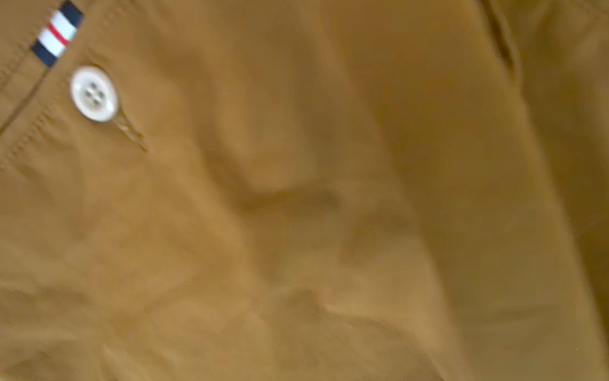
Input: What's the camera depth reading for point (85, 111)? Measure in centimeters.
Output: I'd say 13 cm.
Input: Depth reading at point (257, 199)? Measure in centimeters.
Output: Roughly 13 cm.
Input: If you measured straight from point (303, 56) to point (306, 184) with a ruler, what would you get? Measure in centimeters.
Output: It's about 4 cm.
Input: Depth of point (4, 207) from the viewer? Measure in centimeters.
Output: Roughly 13 cm from the viewpoint.
